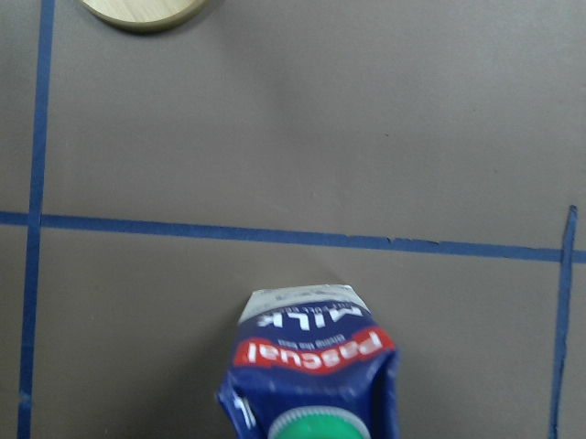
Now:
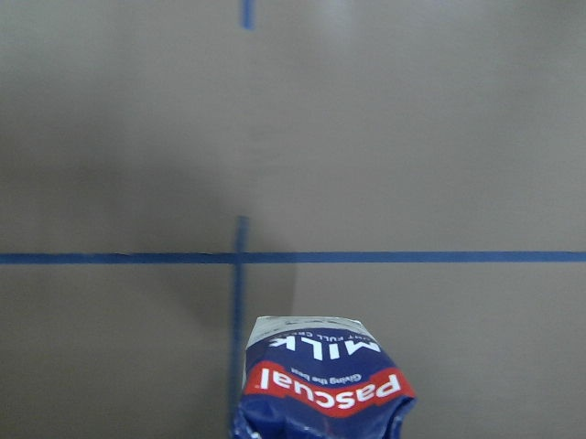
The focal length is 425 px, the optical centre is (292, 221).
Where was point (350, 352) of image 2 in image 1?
moved
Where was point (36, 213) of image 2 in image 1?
[340, 188]
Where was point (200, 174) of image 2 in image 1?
[534, 155]
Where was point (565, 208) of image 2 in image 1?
out of view
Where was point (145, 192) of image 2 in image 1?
[468, 172]
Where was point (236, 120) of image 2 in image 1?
[580, 95]
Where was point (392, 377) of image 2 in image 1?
moved
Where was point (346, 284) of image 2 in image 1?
out of view
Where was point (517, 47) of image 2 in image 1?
out of view
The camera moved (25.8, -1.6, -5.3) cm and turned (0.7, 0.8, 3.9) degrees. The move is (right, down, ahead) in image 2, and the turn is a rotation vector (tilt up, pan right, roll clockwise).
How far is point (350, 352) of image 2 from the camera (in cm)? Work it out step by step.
Match in image 1: it moved, so can't triangulate
Estimated depth ≈ 21.9 cm
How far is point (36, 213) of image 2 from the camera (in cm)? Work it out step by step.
Match in image 1: (340, 188)
Lens distortion: small
With the camera's turn undone = (340, 188) rotated by (-0.7, -0.8, -3.9) degrees = (332, 190)
Shift in x = 332 - 36 = 296 px
Pixels from centre = 332 - 292 = 40 px
Depth = (focal length * move right - pixels from centre * move ahead) / shift = (425 * 25.8 - 40 * (-5.3)) / 296 = (10965 - (-212)) / 296 = 11177 / 296 = 37.8 cm
